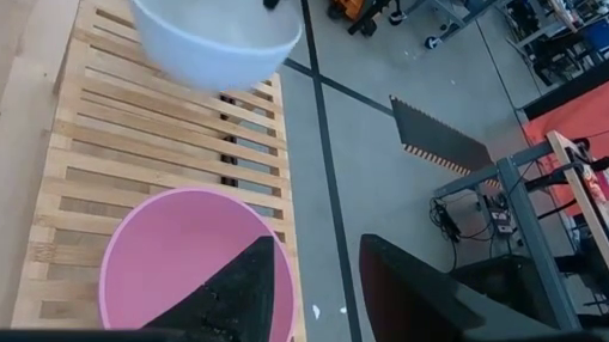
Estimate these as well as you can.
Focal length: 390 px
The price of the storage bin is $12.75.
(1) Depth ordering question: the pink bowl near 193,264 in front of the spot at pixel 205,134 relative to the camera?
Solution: yep
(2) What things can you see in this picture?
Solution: There is a pink bowl, a pale rounded container, a slatted wooden surface, black gripper fingers, and a grey floor with dark lines and some equipment on it.
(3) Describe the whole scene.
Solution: A black gripper is at the bottom of the view, close to a pink bowl, with a pale container above it and a slatted wooden surface behind. To the right is a grey floor marked with dark lines, with metal-framed furniture, cables and other equipment, plus a patch of red at the far right.
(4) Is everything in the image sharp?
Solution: No, the pale container at the top looks blurred, while much of the rest is clearer.
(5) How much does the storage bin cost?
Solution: $12.75
